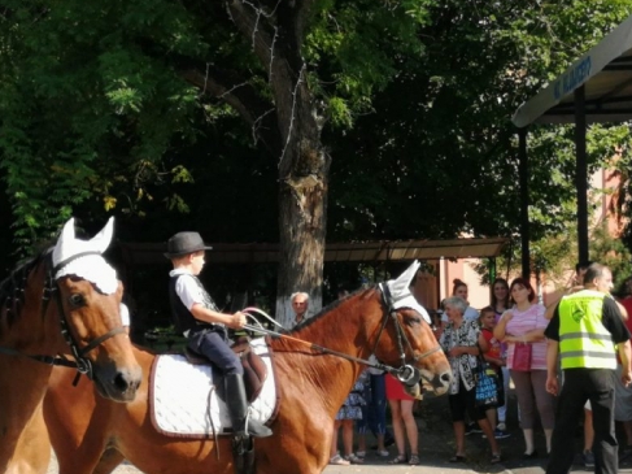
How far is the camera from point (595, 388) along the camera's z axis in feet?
39.1

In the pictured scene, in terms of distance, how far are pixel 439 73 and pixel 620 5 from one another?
3.31m

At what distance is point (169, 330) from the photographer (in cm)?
1993

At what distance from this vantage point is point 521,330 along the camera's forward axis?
48.8 ft

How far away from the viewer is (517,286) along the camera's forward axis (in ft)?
49.2

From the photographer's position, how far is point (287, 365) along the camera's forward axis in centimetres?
901

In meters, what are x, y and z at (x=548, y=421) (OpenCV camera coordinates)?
(2.63, 2.09, 14.53)

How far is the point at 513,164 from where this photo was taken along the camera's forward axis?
2247 cm

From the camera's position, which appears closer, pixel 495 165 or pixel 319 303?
pixel 319 303

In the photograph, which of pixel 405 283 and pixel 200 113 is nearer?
pixel 405 283

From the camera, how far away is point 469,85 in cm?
2098

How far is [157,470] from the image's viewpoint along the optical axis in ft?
28.7

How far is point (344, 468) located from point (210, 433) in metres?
6.26

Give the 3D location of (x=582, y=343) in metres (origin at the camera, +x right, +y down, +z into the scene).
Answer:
(2.48, 0.99, 11.94)

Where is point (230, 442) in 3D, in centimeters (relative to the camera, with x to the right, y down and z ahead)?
(-58, 139, 864)

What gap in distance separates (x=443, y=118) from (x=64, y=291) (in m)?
15.9

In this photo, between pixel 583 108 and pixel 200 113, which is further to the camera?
pixel 200 113

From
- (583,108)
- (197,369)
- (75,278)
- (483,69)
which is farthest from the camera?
(483,69)

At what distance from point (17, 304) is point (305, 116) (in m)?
10.4

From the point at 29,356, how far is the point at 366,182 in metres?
15.1

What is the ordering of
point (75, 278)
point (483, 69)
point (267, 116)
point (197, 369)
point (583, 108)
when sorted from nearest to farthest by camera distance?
point (75, 278) < point (197, 369) < point (583, 108) < point (267, 116) < point (483, 69)

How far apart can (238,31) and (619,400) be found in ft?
25.1

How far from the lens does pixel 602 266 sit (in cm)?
1248
